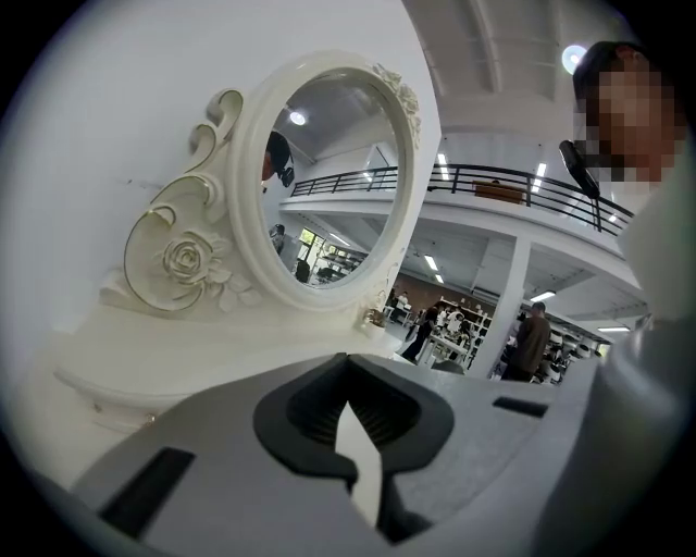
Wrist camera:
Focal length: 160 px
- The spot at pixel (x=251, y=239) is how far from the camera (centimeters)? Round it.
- 21 centimeters.
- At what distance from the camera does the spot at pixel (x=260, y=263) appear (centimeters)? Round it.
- 23 centimeters.
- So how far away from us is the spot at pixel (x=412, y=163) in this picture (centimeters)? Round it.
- 45 centimeters.
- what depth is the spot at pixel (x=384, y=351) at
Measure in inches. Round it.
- 17 inches.
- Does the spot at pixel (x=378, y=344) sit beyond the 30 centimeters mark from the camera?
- Yes.
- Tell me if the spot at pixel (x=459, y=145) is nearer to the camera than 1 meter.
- No.
